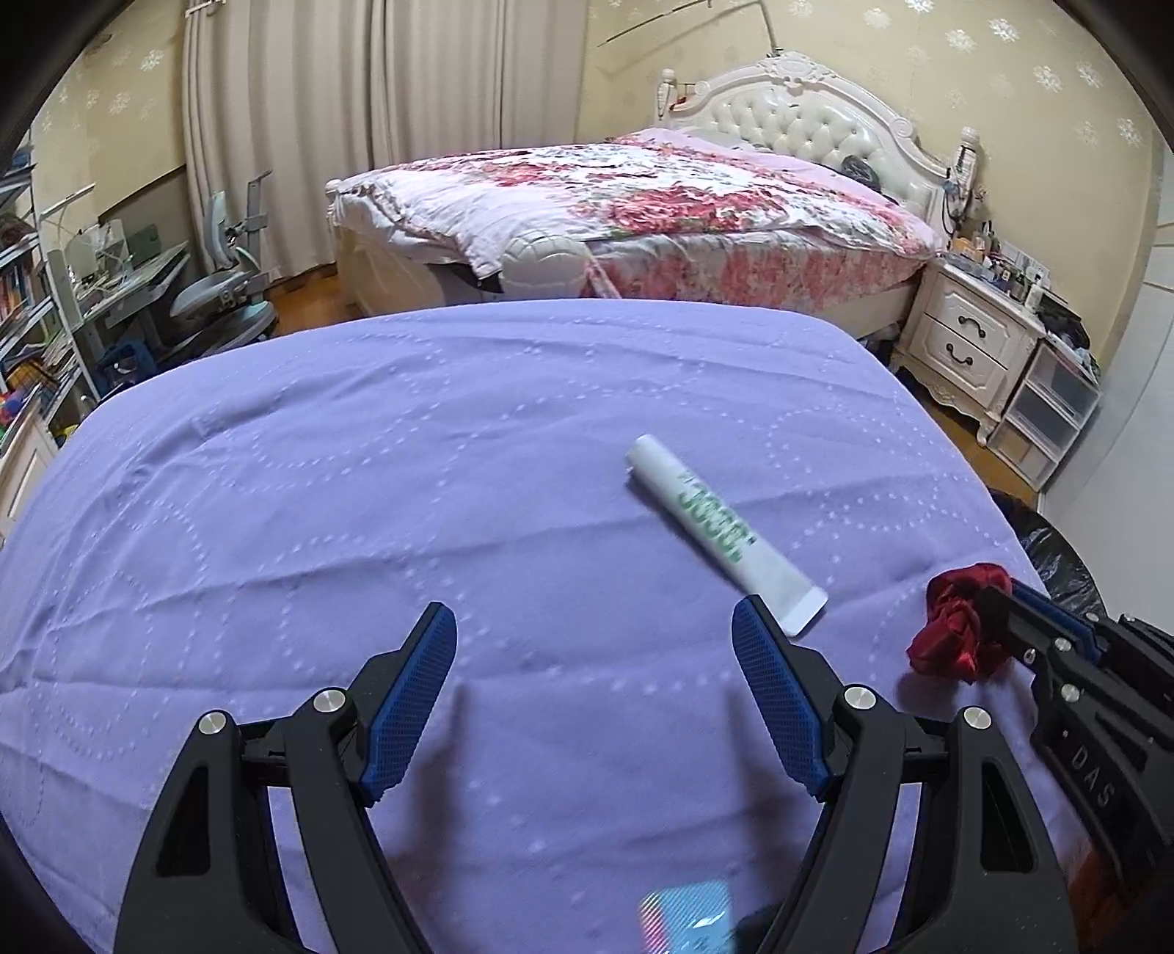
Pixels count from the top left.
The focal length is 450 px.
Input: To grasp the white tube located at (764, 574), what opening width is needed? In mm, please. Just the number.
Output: 17
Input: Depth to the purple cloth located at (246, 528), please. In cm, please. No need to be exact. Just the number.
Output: 16
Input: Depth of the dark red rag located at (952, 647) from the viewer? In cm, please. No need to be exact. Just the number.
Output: 11
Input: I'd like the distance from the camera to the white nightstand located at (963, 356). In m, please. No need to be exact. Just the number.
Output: 1.20
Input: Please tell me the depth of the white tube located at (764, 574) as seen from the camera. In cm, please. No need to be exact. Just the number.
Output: 15
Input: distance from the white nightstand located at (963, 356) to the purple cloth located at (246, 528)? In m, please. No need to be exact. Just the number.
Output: 1.93
